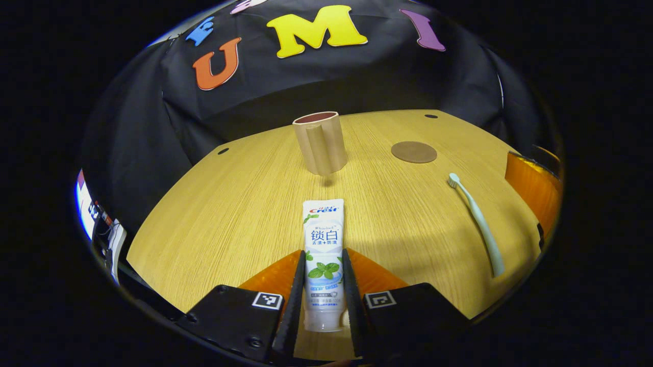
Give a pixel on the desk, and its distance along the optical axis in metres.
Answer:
(214, 204), 0.249 metres

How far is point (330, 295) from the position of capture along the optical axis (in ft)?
0.338

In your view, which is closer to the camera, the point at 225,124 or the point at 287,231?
the point at 287,231

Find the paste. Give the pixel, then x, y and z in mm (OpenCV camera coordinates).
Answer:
(324, 244), at (0, 55, 134)

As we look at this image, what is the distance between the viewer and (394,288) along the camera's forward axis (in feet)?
0.248

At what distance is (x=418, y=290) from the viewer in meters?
0.061

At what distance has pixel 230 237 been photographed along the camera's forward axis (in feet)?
0.590

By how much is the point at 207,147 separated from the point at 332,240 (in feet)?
2.468

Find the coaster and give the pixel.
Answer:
(414,152)

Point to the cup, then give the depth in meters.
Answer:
(319, 141), 0.185 meters

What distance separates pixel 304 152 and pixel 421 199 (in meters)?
0.177

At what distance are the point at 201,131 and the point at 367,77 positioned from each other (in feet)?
2.307

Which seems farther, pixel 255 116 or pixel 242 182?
pixel 255 116

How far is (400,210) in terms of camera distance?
0.166 metres

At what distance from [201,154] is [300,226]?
0.743 metres

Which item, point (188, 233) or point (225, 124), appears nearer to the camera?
point (188, 233)

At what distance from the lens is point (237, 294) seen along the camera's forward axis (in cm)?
6.1

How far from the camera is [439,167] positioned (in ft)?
0.684

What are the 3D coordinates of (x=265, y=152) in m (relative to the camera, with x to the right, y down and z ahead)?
(-0.148, -0.101, 0.382)

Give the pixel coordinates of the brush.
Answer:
[483, 228]

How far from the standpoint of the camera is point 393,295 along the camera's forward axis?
0.203 ft

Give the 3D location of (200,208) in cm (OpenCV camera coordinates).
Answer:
(-24.0, 4.5, 24.8)
